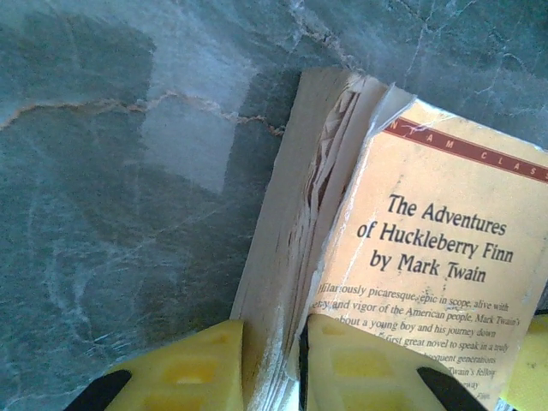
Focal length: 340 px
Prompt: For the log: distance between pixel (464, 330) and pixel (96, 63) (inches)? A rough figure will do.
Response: 5 in.

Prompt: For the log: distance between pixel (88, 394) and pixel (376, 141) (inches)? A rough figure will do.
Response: 3 in.

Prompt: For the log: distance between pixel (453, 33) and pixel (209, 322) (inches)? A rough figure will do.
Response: 5 in.

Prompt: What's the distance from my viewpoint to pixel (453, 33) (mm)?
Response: 109 mm.

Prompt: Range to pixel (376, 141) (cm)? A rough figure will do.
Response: 8 cm.

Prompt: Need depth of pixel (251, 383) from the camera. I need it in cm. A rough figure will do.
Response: 8 cm.

